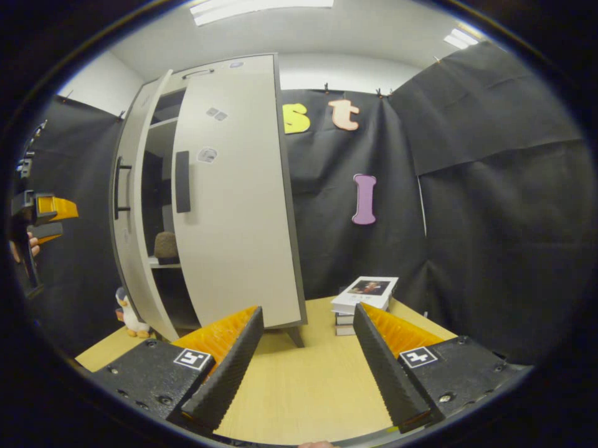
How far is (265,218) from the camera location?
0.423 metres

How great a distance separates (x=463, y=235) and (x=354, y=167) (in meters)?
0.692

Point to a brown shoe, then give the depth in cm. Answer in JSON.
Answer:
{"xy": [166, 246], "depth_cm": 38.0}

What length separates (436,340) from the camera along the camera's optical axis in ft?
0.229

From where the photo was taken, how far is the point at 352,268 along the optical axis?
1004mm

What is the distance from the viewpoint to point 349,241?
99.3cm

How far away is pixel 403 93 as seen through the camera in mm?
821

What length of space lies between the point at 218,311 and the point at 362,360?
0.369 m

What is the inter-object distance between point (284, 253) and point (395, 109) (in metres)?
1.210

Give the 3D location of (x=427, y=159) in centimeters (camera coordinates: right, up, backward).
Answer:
(67.4, 39.2, -84.1)

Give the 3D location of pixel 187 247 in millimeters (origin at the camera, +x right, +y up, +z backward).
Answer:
(-231, -55, -363)

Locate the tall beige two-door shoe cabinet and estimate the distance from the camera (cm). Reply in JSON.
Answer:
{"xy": [234, 206], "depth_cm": 39.9}

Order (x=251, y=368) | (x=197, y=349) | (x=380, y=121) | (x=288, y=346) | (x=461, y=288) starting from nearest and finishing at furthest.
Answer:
1. (x=197, y=349)
2. (x=251, y=368)
3. (x=288, y=346)
4. (x=461, y=288)
5. (x=380, y=121)

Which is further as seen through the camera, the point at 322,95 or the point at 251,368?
the point at 322,95

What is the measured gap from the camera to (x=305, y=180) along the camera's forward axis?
964mm

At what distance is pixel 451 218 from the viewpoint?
2.572 ft

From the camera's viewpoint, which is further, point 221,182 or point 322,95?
point 322,95

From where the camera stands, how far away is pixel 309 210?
0.994m

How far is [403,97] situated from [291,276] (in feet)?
4.129
